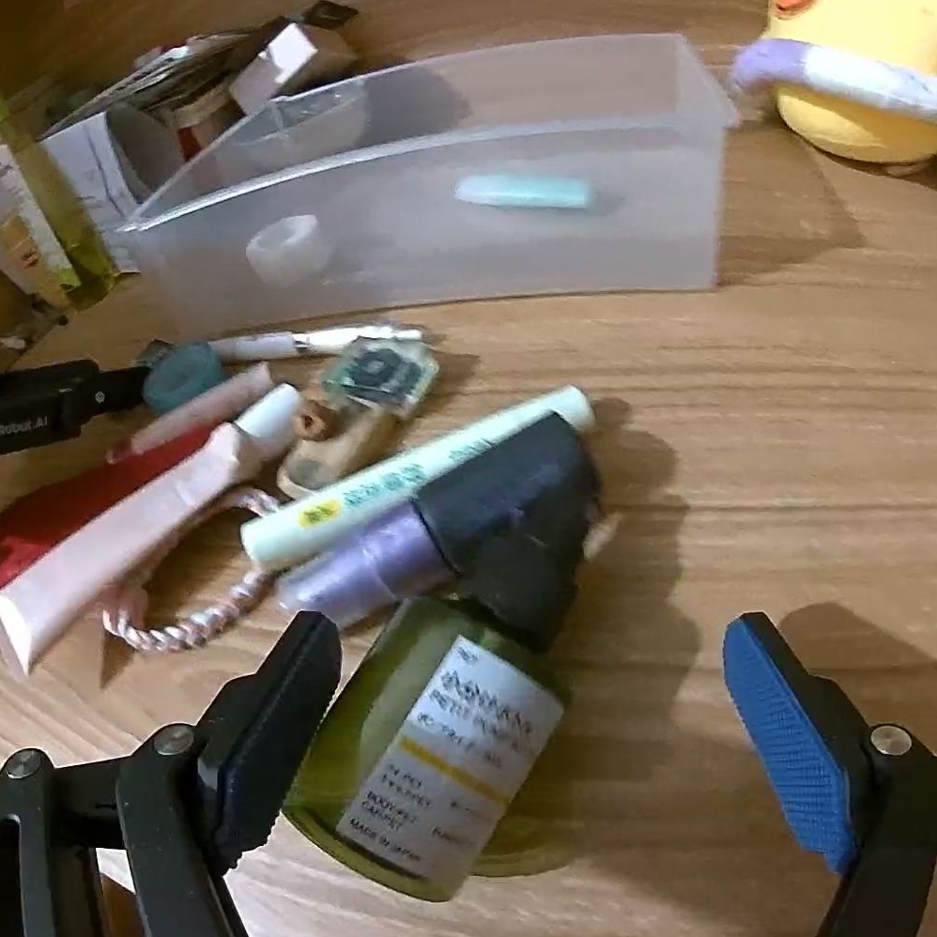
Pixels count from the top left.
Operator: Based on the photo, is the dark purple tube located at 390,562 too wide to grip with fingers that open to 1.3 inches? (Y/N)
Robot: N
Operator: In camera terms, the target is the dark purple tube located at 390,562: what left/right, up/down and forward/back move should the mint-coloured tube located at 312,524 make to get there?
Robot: right: 1.0 inches / down: 0.3 inches / back: 0.6 inches
